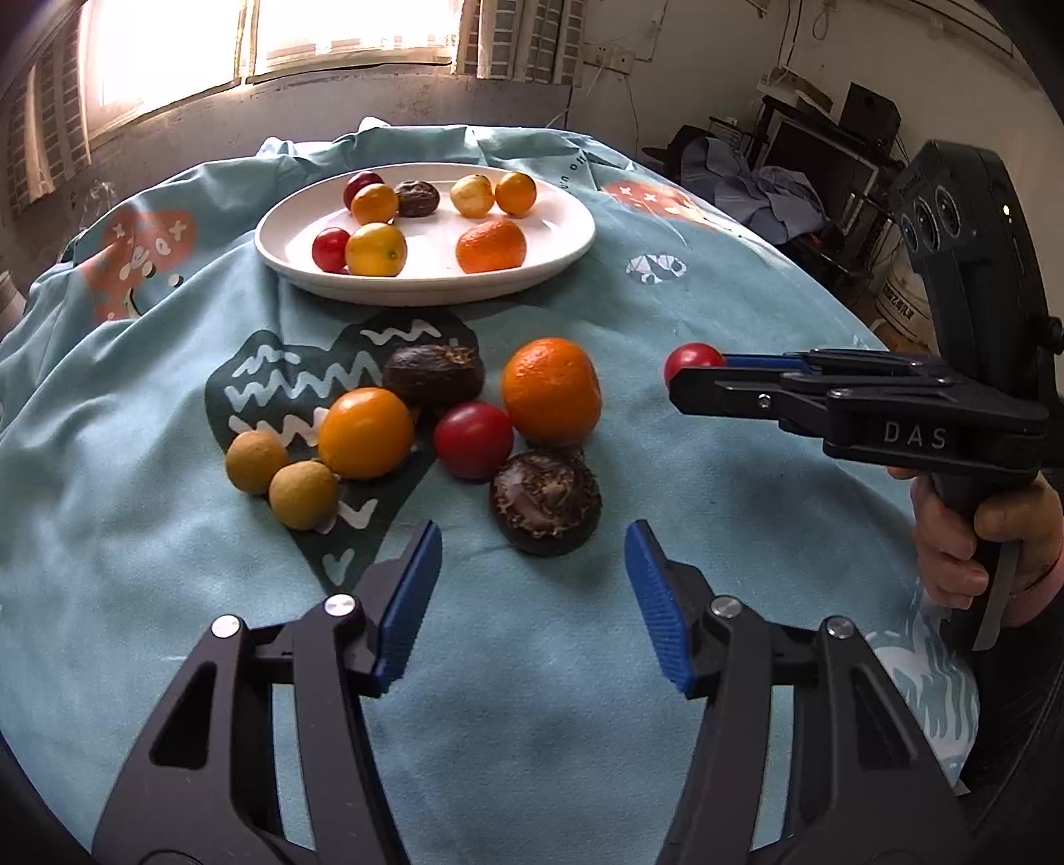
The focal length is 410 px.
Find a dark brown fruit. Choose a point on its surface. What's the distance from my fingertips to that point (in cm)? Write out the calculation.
Where the fingertips would meet: at (531, 528), depth ≈ 13.1 cm
Dark brown fruit: at (544, 494), depth ≈ 14.2 cm
Ahead = object depth − fingertip depth = 14.2 − 13.1 = 1.1 cm
Right of the fingertips ≈ 0.5 cm
Down from the fingertips ≈ -1.0 cm
Total distance = √(ahead² + right² + down²) = √(1.1² + 0.5² + (-1.0)²) = 1.6 cm
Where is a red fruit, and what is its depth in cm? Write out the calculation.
Location: (474, 434)
Edges: (446, 467), (502, 411)
Size in the image = √((502 − 446)² + (467 − 411)²) = 79 px
True size ≈ 3.1 cm
Depth = focal length × true size / size in the image = 410 × 3.1 / 79 = 16.1 cm
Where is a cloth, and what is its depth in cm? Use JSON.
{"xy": [533, 734], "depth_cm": 10.4}
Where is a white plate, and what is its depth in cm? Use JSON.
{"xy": [559, 226], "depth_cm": 31.0}
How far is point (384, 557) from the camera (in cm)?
13.6
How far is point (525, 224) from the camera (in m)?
0.323
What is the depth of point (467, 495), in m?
0.161
